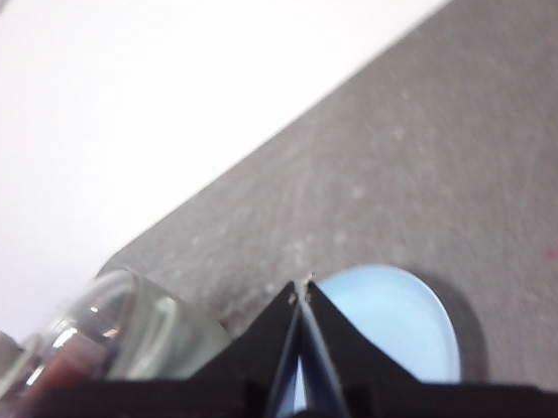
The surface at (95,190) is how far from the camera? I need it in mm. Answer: approximately 1030 millimeters
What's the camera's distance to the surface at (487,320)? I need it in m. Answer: approximately 0.294 meters
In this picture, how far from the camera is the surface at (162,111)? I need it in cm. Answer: approximately 88.4 centimeters
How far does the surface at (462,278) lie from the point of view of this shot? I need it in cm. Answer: approximately 33.0 centimeters
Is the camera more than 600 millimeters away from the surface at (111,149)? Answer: yep
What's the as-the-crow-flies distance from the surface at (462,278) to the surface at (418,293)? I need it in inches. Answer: approximately 1.4 inches
